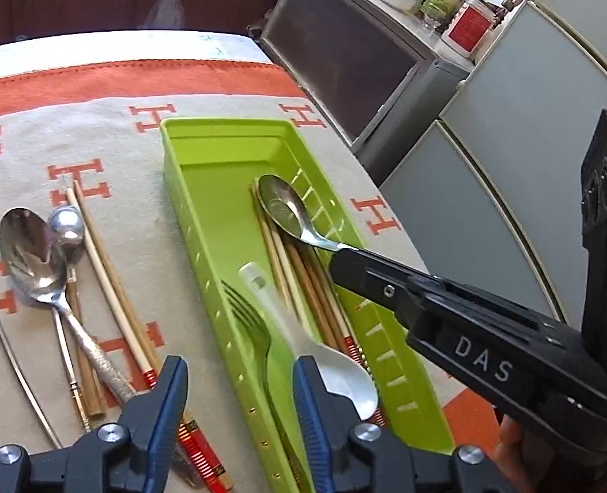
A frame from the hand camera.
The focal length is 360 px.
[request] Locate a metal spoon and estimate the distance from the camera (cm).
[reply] x=285, y=207, 28.3 cm
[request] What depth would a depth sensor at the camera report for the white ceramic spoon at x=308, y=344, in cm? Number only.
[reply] 22.2
